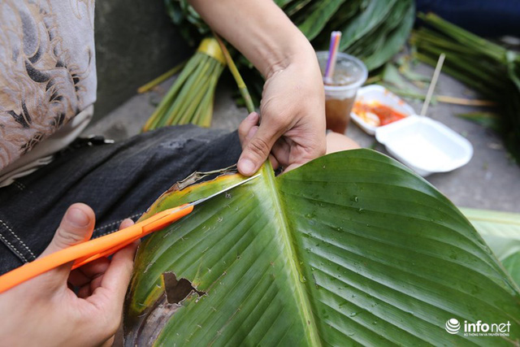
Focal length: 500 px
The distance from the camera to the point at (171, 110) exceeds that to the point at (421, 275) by 0.307m.
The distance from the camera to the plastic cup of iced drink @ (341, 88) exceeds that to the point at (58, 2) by 0.268m.
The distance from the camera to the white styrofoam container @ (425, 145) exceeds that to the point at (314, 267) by 0.353m.
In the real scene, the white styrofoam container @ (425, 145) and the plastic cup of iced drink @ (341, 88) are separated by 0.173m, point to point.
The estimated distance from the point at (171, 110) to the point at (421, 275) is 0.413m.
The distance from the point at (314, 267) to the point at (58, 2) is 0.277m.
